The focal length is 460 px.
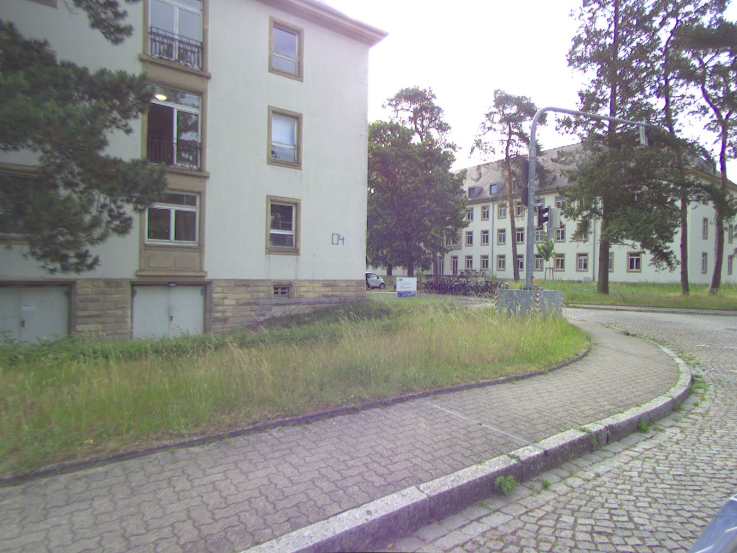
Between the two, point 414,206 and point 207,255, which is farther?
point 414,206

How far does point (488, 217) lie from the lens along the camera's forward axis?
213 feet

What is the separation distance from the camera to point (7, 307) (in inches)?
544

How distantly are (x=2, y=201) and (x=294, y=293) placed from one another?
464 inches

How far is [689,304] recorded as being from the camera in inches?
855

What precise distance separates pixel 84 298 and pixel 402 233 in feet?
77.4

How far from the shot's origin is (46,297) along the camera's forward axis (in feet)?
47.2

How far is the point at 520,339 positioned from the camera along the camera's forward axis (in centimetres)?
779

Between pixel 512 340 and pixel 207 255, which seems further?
pixel 207 255

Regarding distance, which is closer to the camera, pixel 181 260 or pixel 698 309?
pixel 181 260

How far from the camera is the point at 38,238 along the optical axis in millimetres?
9179

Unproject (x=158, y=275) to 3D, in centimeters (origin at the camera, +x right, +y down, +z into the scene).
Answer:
(-724, -2, 1588)

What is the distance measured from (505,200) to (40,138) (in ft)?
160

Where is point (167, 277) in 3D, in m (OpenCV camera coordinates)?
(-6.98, 0.03, 16.09)

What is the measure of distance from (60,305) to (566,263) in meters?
53.1

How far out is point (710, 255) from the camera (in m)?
47.5

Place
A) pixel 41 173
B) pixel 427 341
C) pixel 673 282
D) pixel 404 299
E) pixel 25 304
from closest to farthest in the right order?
pixel 427 341, pixel 41 173, pixel 25 304, pixel 404 299, pixel 673 282

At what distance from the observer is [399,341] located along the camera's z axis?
7.97 metres

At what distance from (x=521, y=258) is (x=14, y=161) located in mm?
56572

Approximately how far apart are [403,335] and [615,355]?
3.91 metres

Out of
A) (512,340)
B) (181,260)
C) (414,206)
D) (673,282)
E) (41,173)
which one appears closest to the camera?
(512,340)

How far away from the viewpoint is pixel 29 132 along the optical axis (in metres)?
6.70

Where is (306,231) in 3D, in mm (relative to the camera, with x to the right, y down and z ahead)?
(-2622, -1814, 19243)
